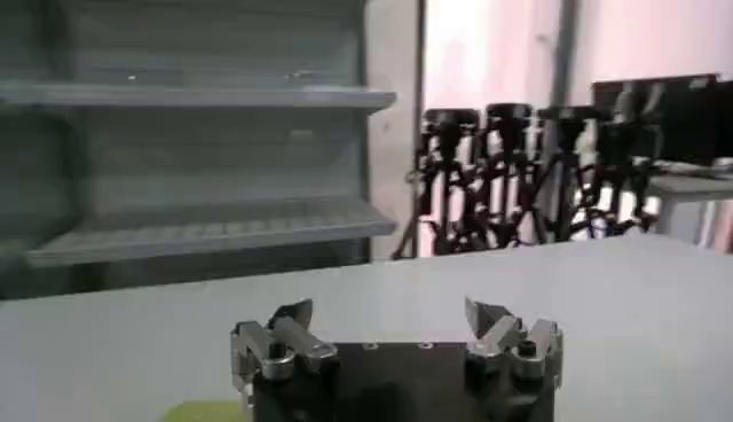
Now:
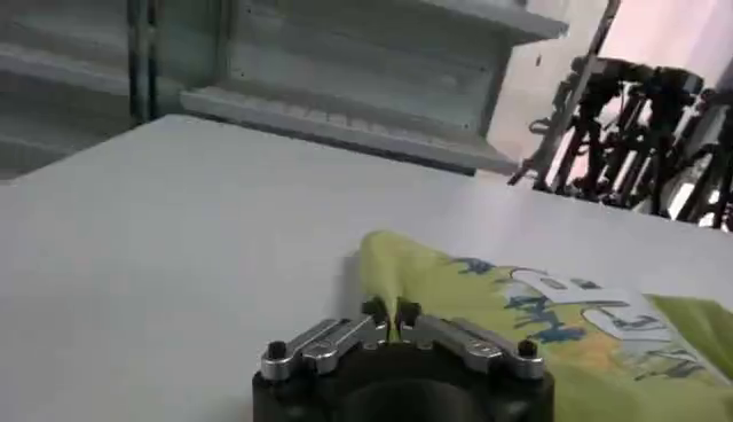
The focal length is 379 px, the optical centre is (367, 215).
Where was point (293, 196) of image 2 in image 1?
[82, 383]
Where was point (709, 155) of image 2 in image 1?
[559, 162]
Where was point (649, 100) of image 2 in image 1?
[495, 131]
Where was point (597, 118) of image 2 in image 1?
[455, 159]
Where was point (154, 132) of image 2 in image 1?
out of view
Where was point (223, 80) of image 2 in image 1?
[89, 216]
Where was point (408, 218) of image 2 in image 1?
[218, 362]
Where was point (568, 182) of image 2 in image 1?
[452, 219]
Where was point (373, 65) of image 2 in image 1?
[243, 164]
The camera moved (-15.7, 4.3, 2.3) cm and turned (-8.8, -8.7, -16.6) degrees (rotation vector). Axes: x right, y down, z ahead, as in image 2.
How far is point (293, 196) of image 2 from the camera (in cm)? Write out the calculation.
Match in image 1: (82, 383)
Lens distortion: small
Corrected for the turn = (82, 383) rotated by (8.8, 8.7, 16.6) degrees = (148, 238)
Parallax in x = 148 - 293 = -145 px
Pixels from centre = 148 - 367 = -219 px
Depth = (focal length × move right - pixels from centre × move ahead) / parallax = (379 × (-15.7) - (-219) × 2.3) / (-145) = (-5950.3 - (-503.7)) / (-145) = -5446.6 / (-145) = 37.6 cm
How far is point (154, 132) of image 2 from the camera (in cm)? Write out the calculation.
Match in image 1: out of view, so can't triangulate
Depth by eye ≈ 44.3 cm
